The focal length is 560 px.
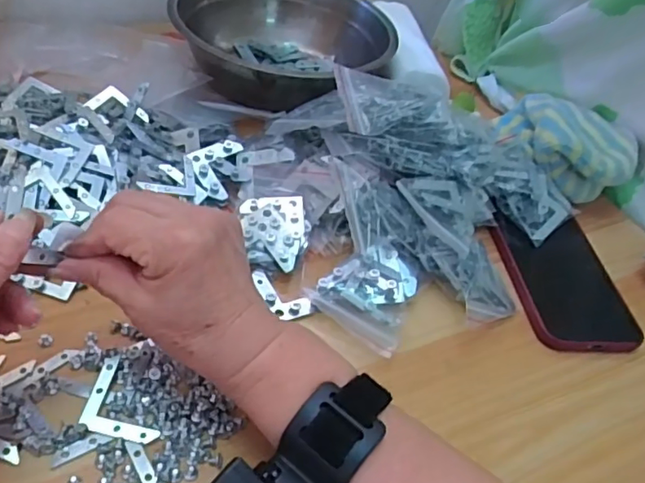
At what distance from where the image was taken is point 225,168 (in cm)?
44.1

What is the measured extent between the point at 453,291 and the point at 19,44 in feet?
1.49

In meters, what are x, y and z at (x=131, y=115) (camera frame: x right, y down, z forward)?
(-0.155, -0.103, 0.449)

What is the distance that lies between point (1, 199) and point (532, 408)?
36.5 centimetres

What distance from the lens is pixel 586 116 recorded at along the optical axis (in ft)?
1.74

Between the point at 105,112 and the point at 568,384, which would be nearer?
the point at 568,384

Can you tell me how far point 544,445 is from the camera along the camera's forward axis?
0.34 m

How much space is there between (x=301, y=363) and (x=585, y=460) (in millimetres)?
196

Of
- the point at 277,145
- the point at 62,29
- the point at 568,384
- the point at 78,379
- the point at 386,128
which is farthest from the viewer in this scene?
the point at 62,29

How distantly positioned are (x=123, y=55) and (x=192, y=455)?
41.0 centimetres

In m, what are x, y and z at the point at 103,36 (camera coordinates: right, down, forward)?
(-0.222, -0.208, 0.559)

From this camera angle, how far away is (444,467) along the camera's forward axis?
0.26 meters

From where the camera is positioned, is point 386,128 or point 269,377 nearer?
point 269,377

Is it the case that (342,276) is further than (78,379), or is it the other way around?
(342,276)

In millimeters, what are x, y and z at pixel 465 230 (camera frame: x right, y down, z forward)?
(105, -8, 421)

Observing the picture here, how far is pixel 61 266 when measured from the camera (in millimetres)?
275

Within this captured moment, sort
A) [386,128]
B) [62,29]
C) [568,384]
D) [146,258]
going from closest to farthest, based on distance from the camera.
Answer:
1. [146,258]
2. [568,384]
3. [386,128]
4. [62,29]

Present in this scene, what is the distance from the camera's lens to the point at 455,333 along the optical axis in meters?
0.38

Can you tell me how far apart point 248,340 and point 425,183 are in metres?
0.21

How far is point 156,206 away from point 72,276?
56mm

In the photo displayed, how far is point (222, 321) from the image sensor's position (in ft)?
0.84

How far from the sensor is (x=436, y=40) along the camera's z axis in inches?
27.43

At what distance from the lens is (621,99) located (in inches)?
21.08
